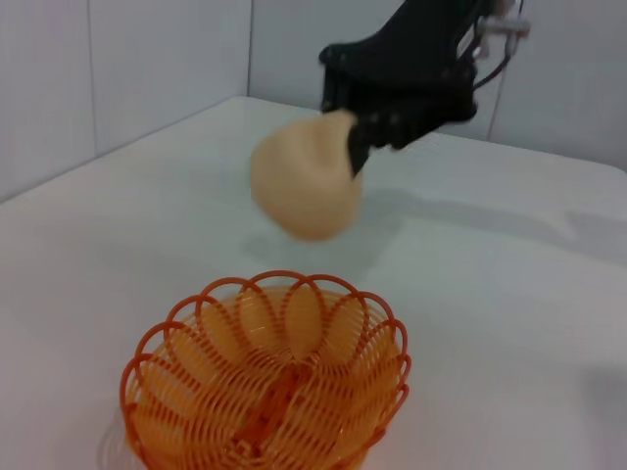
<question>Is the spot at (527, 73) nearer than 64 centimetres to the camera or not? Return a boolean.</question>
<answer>False</answer>
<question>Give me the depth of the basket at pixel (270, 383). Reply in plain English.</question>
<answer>Measured from the camera, the basket at pixel (270, 383) is 36.3 centimetres away.</answer>
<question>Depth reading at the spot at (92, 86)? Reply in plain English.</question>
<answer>The spot at (92, 86) appears at a camera distance of 61.1 centimetres.</answer>
